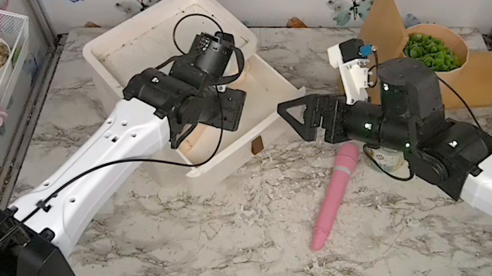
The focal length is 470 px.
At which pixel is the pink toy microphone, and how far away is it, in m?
(348, 154), 0.962 m
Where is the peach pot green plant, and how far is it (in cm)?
(439, 45), 94.1 cm
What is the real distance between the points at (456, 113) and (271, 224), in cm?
50.6
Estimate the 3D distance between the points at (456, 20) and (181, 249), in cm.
90.9
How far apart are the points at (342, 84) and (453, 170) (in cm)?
19.0
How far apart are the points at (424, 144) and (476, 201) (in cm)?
8.8
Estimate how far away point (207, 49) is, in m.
0.613
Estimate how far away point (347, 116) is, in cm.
65.3
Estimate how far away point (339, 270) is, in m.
0.859
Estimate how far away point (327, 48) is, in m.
0.684
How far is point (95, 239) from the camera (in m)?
0.897
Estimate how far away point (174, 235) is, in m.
0.901
